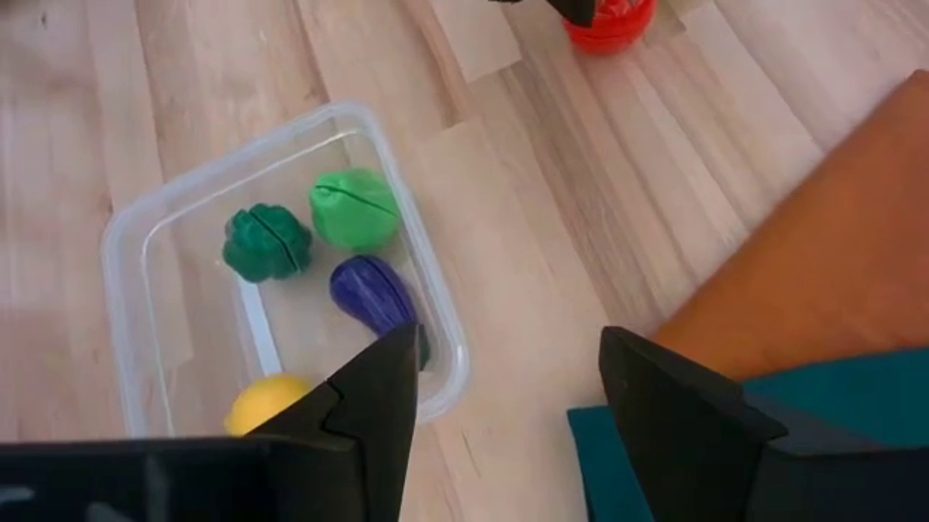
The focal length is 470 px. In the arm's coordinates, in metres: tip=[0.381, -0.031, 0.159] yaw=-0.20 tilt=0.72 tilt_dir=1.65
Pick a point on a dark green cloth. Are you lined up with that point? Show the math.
Dark green cloth: pixel (865, 392)
Spot straight below the gripper: (548, 391)
Offset right in the image ≈ 0.144 m
Offset up in the image ≈ -0.004 m
Image right, in the arm's axes = (cos(yaw), sin(yaw)) = (cos(-0.20), sin(-0.20)) = (0.980, -0.199)
Image up, in the arm's axes = (-sin(yaw), cos(yaw)) = (0.199, 0.980)
Move = offset right · image right + offset up · image up = 0.144 · (0.980, -0.199) + (-0.004) · (0.199, 0.980) = (0.140, -0.033) m
Target = tip + move = (0.381, -0.031) + (0.140, -0.033) = (0.521, -0.064) m
Length of the move = √(0.140² + (-0.033)²) = 0.144 m
Lined up (within 0.02 m)? 0.144 ≥ 0.02, so no
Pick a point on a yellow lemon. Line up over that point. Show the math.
Yellow lemon: pixel (276, 390)
Spot straight below the gripper: (548, 391)
Offset right in the image ≈ -0.137 m
Offset up in the image ≈ -0.001 m
Image right, in the arm's axes = (cos(yaw), sin(yaw)) = (cos(-0.20), sin(-0.20)) = (0.980, -0.199)
Image up, in the arm's axes = (-sin(yaw), cos(yaw)) = (0.199, 0.980)
Move = offset right · image right + offset up · image up = -0.137 · (0.980, -0.199) + (-0.001) · (0.199, 0.980) = (-0.134, 0.026) m
Target = tip + move = (0.381, -0.031) + (-0.134, 0.026) = (0.247, -0.005) m
Length of the move = √((-0.134)² + 0.026²) = 0.136 m
Lined up before moving (within 0.02 m)? 0.136 ≥ 0.02, so no
